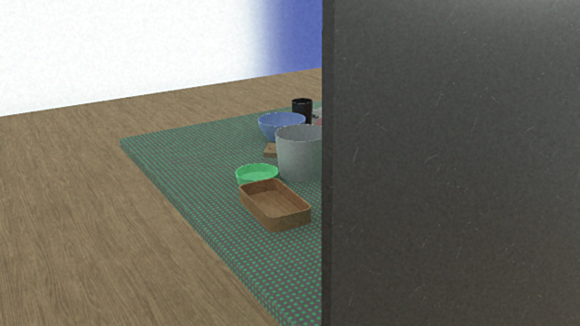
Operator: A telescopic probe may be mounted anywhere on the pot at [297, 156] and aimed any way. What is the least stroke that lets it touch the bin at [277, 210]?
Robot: about 5.7 centimeters
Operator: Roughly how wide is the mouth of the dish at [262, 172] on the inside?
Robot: about 9.4 centimeters
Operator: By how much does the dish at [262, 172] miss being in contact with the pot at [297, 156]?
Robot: about 0.8 centimeters
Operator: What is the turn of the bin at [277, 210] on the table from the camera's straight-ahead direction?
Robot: about 27°
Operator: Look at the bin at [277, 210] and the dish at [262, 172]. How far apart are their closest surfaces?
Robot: about 1.0 centimeters
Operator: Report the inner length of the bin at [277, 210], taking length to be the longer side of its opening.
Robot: about 16.3 centimeters
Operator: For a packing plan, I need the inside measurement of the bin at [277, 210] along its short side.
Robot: about 8.5 centimeters
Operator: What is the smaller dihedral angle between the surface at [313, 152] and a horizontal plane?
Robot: about 86°
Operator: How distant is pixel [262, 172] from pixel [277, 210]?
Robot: about 19.0 centimeters
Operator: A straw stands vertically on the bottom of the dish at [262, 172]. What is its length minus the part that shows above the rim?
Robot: about 1.9 centimeters
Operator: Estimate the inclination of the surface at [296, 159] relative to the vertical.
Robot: about 5°
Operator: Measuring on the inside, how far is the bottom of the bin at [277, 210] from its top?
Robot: about 2.8 centimeters
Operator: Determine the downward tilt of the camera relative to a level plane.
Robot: about 22°
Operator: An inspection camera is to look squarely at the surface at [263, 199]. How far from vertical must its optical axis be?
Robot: about 0°
